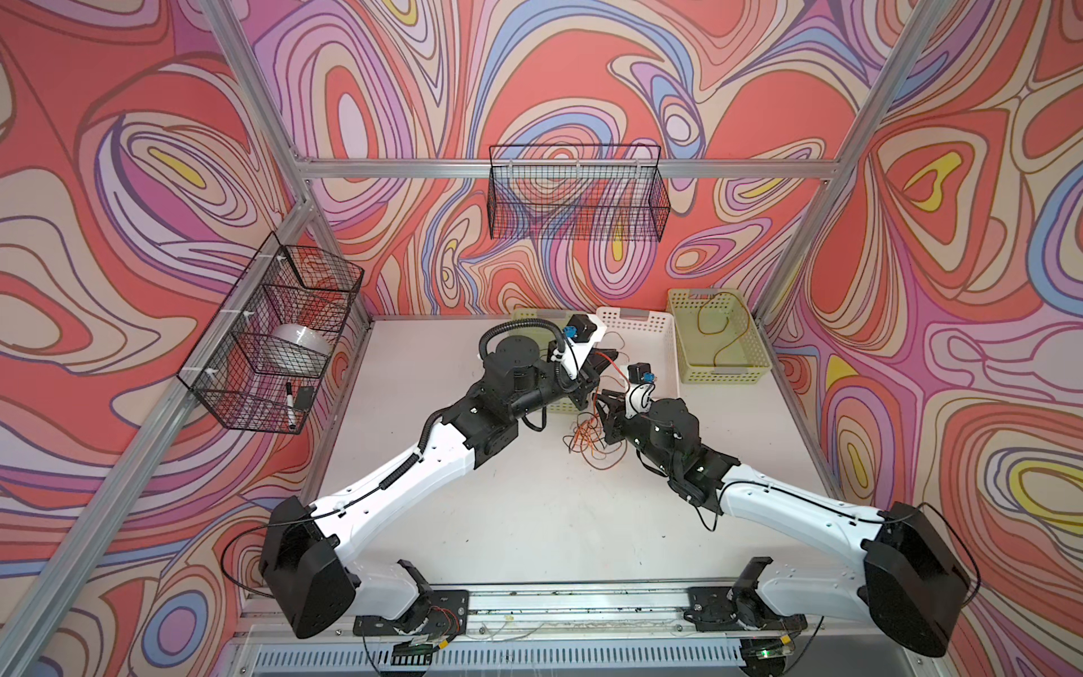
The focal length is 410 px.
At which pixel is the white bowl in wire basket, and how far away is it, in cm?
(293, 345), 70.7 cm
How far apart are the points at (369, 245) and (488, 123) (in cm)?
44.7
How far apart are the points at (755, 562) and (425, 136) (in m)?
1.044
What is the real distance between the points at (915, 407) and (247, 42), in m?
1.378
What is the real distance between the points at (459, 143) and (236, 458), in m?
0.770
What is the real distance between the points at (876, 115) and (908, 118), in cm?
6.4
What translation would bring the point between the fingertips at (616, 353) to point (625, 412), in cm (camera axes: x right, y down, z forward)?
2.2, 10.0, 3.4
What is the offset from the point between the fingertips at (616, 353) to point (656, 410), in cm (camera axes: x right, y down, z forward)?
5.2, 8.7, -5.0
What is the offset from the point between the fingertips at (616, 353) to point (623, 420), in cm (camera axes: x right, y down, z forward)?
1.9, 11.4, 4.0
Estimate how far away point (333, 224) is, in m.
1.034
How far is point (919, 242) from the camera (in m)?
0.746
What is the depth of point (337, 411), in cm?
107.3
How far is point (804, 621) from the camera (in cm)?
73.3
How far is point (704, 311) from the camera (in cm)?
124.9
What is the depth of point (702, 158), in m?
0.947
